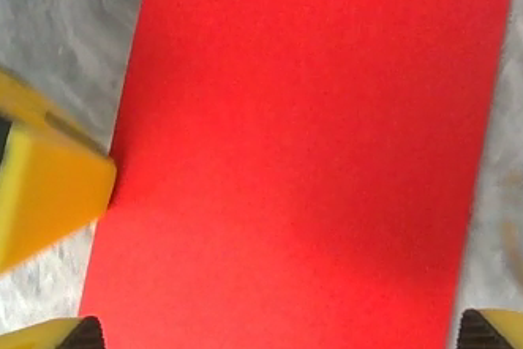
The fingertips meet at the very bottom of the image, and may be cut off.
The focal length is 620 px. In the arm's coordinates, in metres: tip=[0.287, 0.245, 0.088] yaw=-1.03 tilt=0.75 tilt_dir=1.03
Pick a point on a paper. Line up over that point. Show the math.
Paper: pixel (321, 78)
Where the gripper would land: (388, 298)
Offset right in the image ≈ -0.012 m
Offset up in the image ≈ 0.056 m
Image right, in the arm's axes = (cos(yaw), sin(yaw)) = (cos(-1.03), sin(-1.03)) = (0.515, -0.857)
Image up, in the arm's axes = (-sin(yaw), cos(yaw)) = (0.857, 0.515)
Move = offset right × image right + offset up × image up = -0.012 × (0.515, -0.857) + 0.056 × (0.857, 0.515) = (0.042, 0.039) m
New position = tip + move = (0.287, 0.245) + (0.042, 0.039) = (0.329, 0.284) m
Distance to move = √(0.042² + 0.039²) = 0.057 m
Lined up before moving (within 0.02 m)? 0.057 ≥ 0.02, so no
